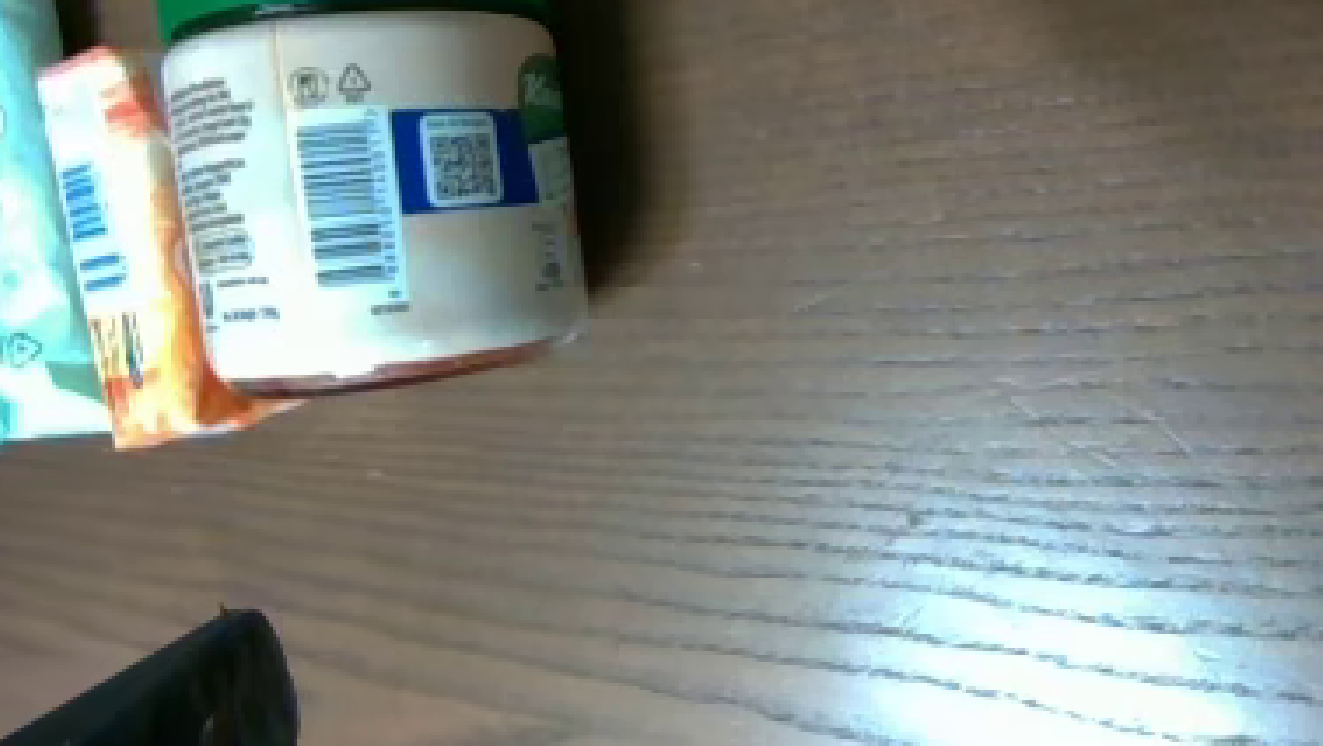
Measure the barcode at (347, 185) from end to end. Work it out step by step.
Actual span ≈ 2.6 cm
Endpoints: (338, 119), (361, 282)
Apparent span = √((361 − 338)² + (282 − 119)²) = 165 px
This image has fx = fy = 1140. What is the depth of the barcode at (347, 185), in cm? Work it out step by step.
Distance = focal length × actual span ÷ apparent span = 1140 × 2.6 ÷ 165 = 18.0 cm
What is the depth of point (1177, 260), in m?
0.194
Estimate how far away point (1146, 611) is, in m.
0.202
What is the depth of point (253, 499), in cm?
27.8
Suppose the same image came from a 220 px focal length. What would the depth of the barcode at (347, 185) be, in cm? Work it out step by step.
Distance = focal length × actual span ÷ apparent span = 220 × 2.6 ÷ 165 = 3.5 cm
